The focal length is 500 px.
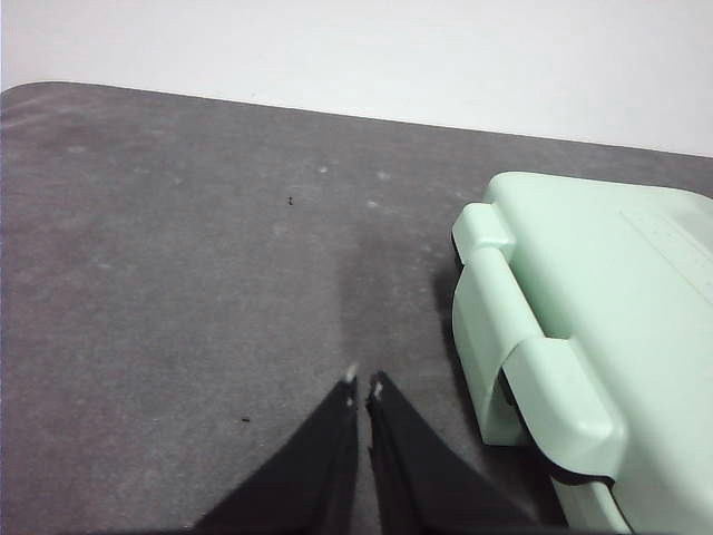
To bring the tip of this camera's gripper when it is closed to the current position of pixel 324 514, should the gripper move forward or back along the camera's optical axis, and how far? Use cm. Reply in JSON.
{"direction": "back", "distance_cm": 4.5}

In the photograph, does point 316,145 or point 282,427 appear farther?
point 316,145

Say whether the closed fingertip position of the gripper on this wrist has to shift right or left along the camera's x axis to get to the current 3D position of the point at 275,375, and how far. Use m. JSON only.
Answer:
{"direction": "left", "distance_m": 0.050}

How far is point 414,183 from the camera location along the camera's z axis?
1.724ft

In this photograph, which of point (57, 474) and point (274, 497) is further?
point (57, 474)

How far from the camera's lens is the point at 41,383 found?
0.831ft

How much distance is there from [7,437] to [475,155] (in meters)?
0.537

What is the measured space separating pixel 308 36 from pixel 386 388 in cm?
60.9

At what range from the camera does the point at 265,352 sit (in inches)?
11.51

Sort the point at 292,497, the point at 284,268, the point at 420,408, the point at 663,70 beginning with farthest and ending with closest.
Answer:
the point at 663,70
the point at 284,268
the point at 420,408
the point at 292,497

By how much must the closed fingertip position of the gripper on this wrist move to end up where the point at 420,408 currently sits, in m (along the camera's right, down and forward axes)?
(0.029, 0.046, 0.150)

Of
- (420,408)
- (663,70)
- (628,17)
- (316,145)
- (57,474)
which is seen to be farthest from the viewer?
(663,70)

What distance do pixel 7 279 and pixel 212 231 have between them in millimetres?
134

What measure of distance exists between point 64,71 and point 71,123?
151 mm

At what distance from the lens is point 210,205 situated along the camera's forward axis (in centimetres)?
42.6

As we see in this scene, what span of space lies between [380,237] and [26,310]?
0.249 metres

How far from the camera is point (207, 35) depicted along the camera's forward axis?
61.8 centimetres

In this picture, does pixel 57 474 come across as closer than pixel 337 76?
Yes

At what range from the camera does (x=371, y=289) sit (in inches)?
14.10

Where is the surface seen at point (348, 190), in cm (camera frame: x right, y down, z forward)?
(-1.6, -7.6, 49.0)

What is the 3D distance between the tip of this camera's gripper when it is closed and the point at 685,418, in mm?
117

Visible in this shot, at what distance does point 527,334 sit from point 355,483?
102 mm

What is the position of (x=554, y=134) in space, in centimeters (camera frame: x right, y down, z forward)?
(26.9, -19.0, 72.2)

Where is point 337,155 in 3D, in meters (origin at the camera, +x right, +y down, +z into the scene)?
(-0.031, -0.124, 0.559)

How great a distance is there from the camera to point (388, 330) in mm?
323

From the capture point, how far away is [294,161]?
530mm

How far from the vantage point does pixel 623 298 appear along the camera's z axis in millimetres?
225
